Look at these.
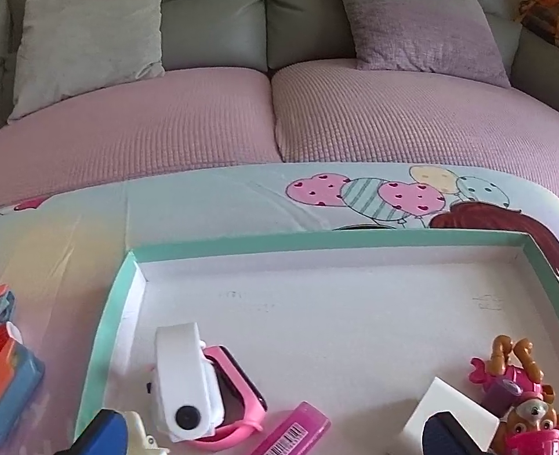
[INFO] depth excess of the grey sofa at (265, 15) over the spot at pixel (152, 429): 671 millimeters
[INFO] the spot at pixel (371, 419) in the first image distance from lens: 158 millimeters
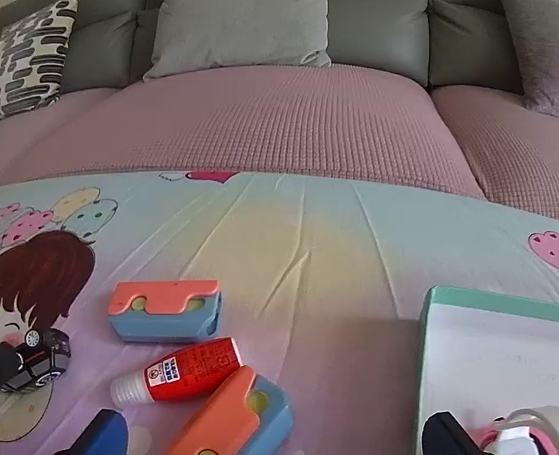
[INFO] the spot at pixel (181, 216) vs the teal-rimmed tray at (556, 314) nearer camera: The teal-rimmed tray at (556, 314)
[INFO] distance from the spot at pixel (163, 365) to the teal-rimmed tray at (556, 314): 234 millimeters
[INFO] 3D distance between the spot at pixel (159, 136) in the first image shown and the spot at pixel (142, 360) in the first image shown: 351 millimeters
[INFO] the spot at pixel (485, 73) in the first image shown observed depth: 706 millimeters
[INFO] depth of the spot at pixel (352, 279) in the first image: 230 millimeters
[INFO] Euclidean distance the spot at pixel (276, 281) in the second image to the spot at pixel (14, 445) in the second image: 205 millimeters
